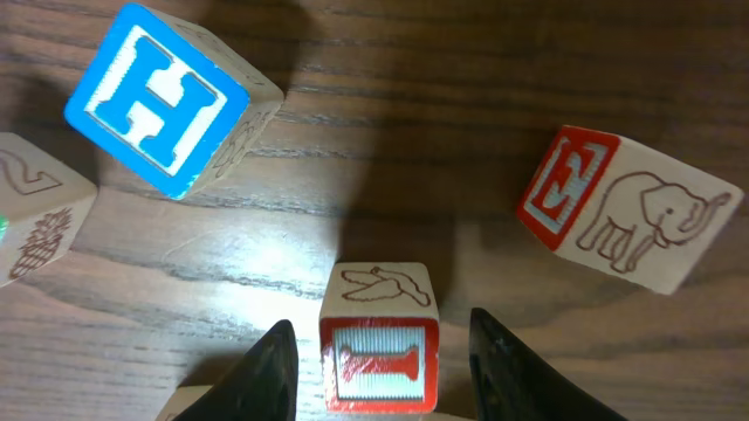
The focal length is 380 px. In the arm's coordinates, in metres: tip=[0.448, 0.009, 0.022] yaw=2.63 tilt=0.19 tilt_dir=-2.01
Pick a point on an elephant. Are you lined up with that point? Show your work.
Elephant: at (620, 211)
Going straight down, the gripper lands at: (369, 347)
Offset right in the picture ≈ 0.056 m
Offset up in the picture ≈ 0.036 m
Picture right, in the arm's axes = (cos(yaw), sin(yaw)) = (cos(2.63), sin(2.63)) = (-0.872, 0.490)
Picture up, in the arm's axes = (-sin(yaw), cos(yaw)) = (-0.490, -0.872)
Move = offset right × picture right + offset up × picture up = 0.056 × (-0.872, 0.490) + 0.036 × (-0.490, -0.872) = (-0.066, -0.004) m
New position = tip + move = (0.448, 0.009) + (-0.066, -0.004) = (0.382, 0.005) m
Distance to move = √((-0.066)² + (-0.004)²) = 0.066 m
Lined up (within 0.02 m)? 0.066 ≥ 0.02, so no
